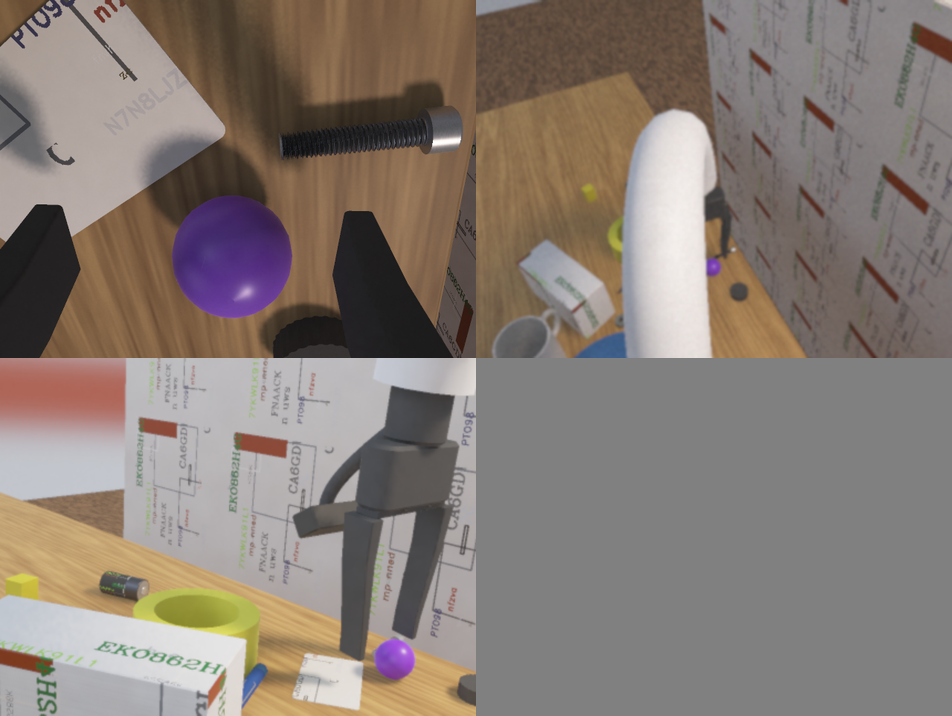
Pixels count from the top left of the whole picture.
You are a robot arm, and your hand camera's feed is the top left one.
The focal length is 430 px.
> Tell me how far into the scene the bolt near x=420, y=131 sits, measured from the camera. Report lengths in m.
0.113 m.
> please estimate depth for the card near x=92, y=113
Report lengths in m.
0.120 m.
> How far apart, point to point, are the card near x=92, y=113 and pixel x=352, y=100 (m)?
0.072 m.
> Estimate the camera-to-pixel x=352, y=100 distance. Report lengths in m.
0.118 m.
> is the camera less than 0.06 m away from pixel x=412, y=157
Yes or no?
No.
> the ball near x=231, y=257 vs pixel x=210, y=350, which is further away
Pixel x=210, y=350.
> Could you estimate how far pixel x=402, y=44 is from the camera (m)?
0.110 m.
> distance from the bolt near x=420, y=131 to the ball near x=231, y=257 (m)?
0.059 m.
